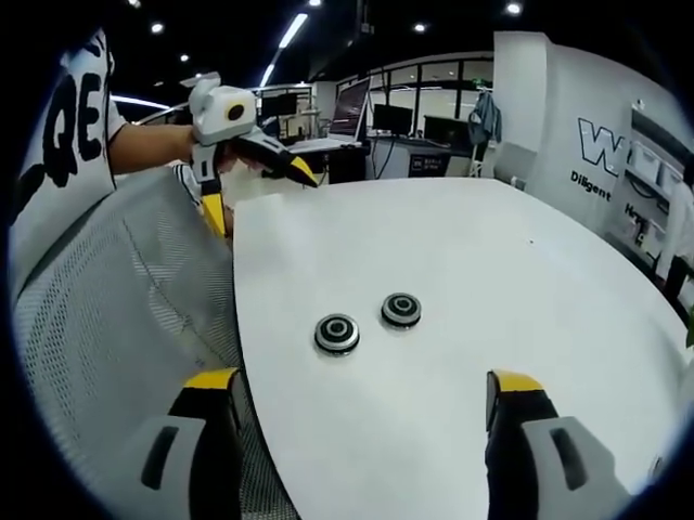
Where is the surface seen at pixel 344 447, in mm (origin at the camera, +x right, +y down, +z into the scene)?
(-10, 139, 134)

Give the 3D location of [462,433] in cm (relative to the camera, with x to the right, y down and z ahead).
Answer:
(8.8, 14.0, 13.8)

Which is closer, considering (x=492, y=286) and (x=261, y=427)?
(x=261, y=427)

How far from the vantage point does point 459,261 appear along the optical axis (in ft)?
1.129

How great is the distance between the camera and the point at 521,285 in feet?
0.976

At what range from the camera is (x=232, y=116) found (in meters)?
0.193

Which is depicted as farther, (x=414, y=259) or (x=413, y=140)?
(x=413, y=140)

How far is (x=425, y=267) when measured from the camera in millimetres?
329

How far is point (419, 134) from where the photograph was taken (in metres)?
2.694

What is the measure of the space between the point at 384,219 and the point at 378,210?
46 millimetres

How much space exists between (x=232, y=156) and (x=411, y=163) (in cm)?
207.2

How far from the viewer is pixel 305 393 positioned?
173mm

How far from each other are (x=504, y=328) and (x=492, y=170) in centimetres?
244.7

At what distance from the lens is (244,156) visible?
0.251 metres

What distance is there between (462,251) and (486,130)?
224.8cm

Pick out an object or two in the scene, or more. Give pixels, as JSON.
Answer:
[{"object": "grey mesh chair", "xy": [119, 314]}]

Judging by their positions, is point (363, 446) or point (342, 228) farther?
point (342, 228)

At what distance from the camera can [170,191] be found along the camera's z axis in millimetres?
235
